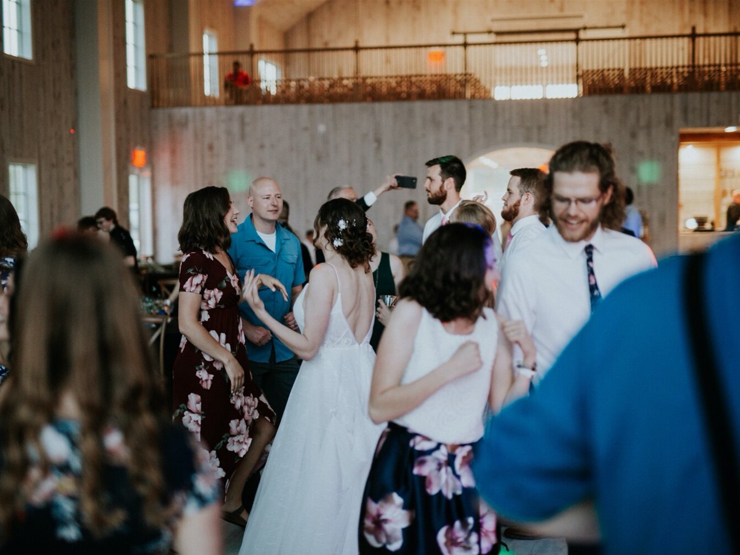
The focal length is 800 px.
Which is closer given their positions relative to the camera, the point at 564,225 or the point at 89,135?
the point at 564,225

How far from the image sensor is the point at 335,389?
11.8 ft

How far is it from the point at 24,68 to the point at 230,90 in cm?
440

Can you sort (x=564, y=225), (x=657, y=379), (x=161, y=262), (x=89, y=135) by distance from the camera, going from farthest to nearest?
(x=161, y=262)
(x=89, y=135)
(x=564, y=225)
(x=657, y=379)

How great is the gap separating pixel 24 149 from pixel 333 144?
5.46 meters

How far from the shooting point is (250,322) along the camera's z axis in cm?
470

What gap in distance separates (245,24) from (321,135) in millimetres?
5679

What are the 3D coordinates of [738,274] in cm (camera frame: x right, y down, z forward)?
(39, 0, 85)

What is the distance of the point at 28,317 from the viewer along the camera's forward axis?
1374 mm

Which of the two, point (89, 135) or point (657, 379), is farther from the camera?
point (89, 135)

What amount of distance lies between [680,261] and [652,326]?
0.08 metres

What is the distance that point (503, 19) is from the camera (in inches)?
811

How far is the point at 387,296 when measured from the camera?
443cm

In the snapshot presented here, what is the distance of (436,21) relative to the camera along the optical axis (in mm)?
20926

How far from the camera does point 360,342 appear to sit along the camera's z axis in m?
3.69

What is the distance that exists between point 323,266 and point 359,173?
1162cm

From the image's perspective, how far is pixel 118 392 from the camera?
140 centimetres

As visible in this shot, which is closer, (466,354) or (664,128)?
(466,354)

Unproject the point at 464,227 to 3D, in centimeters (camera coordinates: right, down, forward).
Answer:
(28, -15, 242)

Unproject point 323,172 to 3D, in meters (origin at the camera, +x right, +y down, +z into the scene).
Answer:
(-0.87, -1.96, 15.02)

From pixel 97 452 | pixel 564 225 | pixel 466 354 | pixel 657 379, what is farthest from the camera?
pixel 564 225

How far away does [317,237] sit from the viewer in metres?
3.73

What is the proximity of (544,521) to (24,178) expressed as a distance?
485 inches
